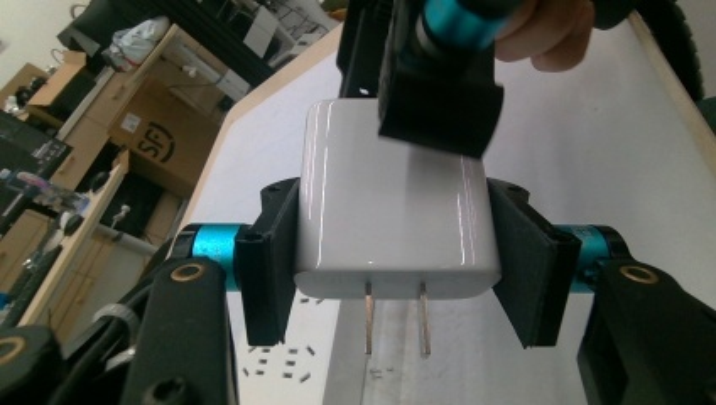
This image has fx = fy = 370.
Find the distance between the point at x=407, y=54 and the camera. Reply in plain English. In this image, the depth of the point at x=407, y=54 is roughly 2.9 in.
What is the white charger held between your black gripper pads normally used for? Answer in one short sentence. It plugs into a wall outlet to power or charge electronic devices.
Which is the more faraway one, the point at x=524, y=118 or the white USB charger at x=389, y=194? Reply in plain English. Ranking the point at x=524, y=118 and the white USB charger at x=389, y=194 by depth, the farther comes out as the point at x=524, y=118.
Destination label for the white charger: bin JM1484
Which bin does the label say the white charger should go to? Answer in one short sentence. The white charger should go to bin JM1484.
How far back from the point at x=571, y=198 is the point at x=24, y=220 along the optical axis? Reply in plain English. The front-to-back separation from the point at x=571, y=198 back to the point at x=24, y=220 is 70.7 in.
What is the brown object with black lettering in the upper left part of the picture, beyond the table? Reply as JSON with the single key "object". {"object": "cardboard box"}
need distance the point at x=24, y=220 to the white USB charger at x=389, y=194
Reply in plain English. From the point at x=24, y=220 to the white USB charger at x=389, y=194 it is 103.3 in.
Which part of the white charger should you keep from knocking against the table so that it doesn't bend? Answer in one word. Prongs
